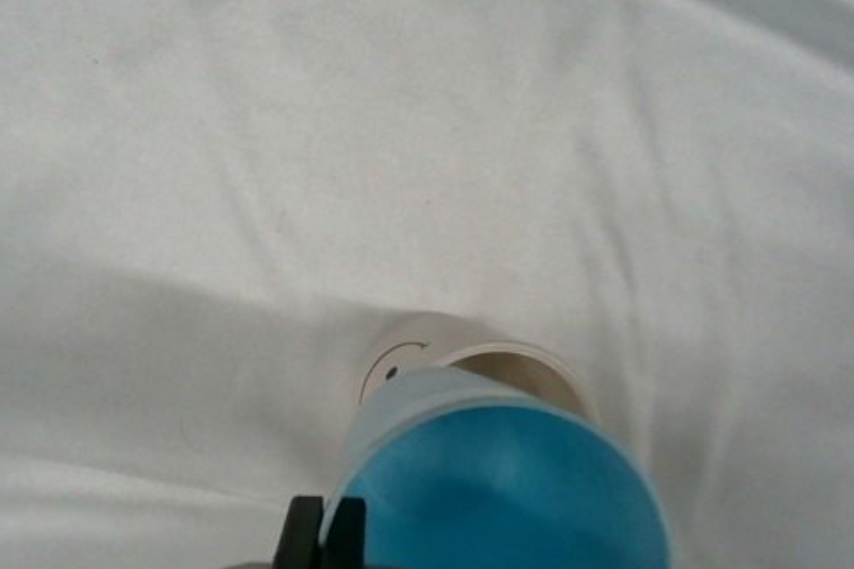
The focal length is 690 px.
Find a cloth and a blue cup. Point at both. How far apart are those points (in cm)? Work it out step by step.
Cloth: at (154, 135), depth ~ 30.7 cm
Blue cup: at (492, 488), depth ~ 21.8 cm
Offset in the image plane ~ 19.1 cm
Depth offset = 30.7 - 21.8 = 8.9 cm
Distance = sqrt(offset in the image plane**2 + depth offset**2) = sqrt(19.1**2 + 8.9**2) = 21.1 cm
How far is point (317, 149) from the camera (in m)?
0.32
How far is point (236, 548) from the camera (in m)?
0.34
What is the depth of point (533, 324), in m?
0.35
